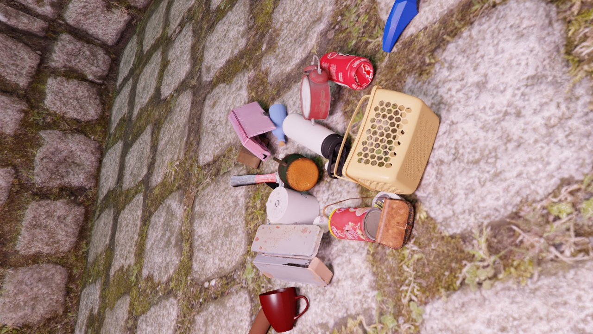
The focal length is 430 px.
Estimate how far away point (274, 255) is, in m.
1.099
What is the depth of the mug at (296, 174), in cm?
102.9
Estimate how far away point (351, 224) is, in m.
0.819
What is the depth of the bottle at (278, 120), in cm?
120.8
